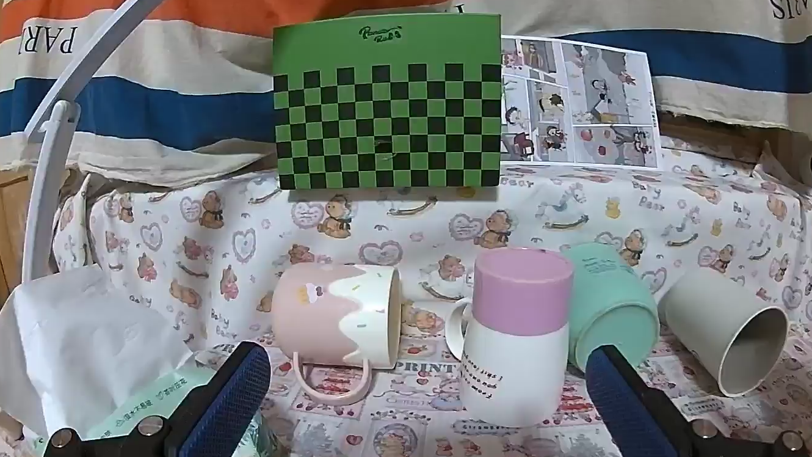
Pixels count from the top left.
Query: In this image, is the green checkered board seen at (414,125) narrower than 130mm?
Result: Yes.
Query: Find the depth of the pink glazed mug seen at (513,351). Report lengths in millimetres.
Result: Its depth is about 215mm.
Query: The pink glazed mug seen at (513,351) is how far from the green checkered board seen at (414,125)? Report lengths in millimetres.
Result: It's about 170mm.
